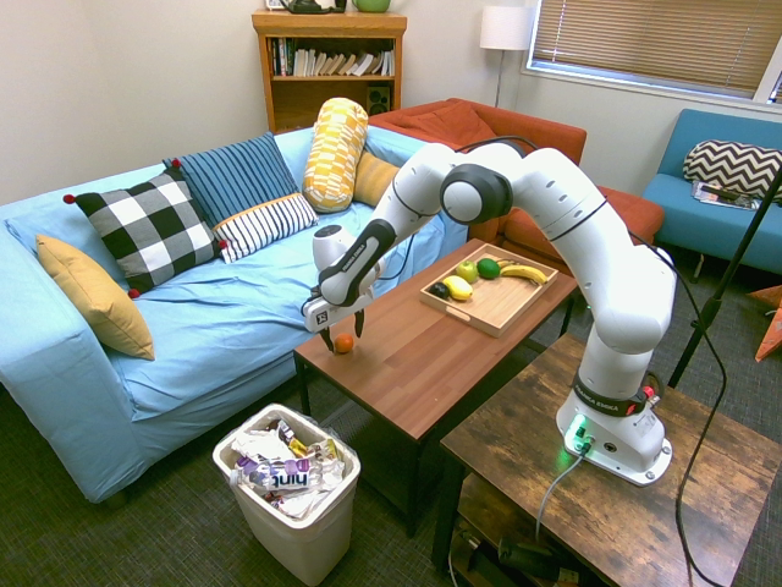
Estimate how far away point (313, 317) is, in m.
1.201
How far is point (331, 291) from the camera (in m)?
1.052
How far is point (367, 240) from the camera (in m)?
0.970
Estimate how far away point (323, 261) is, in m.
1.140
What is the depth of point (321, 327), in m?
1.232
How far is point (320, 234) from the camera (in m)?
1.127
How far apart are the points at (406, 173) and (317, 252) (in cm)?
32.5
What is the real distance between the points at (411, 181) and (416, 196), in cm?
2.8
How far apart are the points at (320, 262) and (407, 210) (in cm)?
29.9
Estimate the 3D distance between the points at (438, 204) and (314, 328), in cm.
48.0
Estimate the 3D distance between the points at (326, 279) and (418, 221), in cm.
24.2
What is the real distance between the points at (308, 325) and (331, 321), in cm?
6.3
